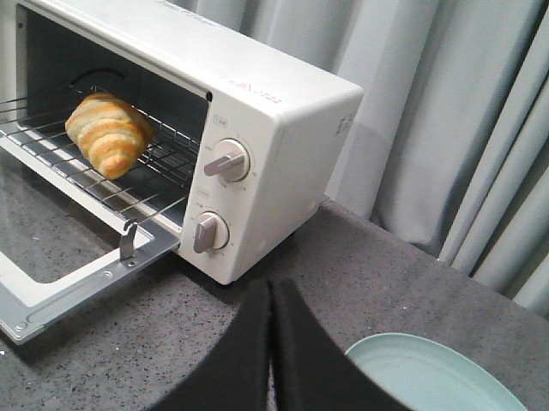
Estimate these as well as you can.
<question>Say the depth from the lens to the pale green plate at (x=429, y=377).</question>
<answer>approx. 0.41 metres</answer>
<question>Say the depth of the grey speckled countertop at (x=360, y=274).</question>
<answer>approx. 0.52 metres</answer>
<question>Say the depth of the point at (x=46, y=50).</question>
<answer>approx. 0.49 metres</answer>
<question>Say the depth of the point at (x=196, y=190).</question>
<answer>approx. 0.38 metres</answer>
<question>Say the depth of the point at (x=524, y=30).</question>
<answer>approx. 0.50 metres</answer>
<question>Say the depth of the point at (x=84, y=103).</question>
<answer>approx. 0.44 metres</answer>
